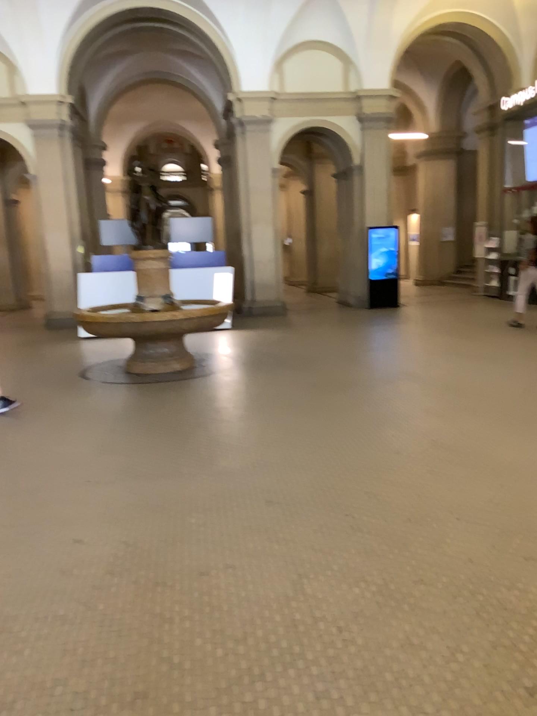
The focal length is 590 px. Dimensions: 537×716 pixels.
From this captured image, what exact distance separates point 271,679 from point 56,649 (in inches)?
32.8

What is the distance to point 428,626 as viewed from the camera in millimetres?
2240

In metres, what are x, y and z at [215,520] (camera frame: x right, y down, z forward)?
(-0.29, 0.89, 3.21)

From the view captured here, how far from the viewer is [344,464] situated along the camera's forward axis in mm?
3934

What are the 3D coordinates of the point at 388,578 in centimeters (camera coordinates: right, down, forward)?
(51, 96, 257)

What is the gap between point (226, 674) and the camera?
205 cm

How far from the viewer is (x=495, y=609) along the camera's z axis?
2318 millimetres

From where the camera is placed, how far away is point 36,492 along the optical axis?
369 centimetres

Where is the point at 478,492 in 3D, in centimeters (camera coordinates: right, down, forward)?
(119, 78, 338)

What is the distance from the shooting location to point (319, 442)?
4.39m

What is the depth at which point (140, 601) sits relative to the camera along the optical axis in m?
2.49

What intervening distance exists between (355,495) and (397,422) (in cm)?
140

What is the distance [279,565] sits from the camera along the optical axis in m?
2.73

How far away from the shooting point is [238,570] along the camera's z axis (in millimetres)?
2693

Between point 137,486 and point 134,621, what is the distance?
140cm

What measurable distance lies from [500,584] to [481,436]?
1927 mm

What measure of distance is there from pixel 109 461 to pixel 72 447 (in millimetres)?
489
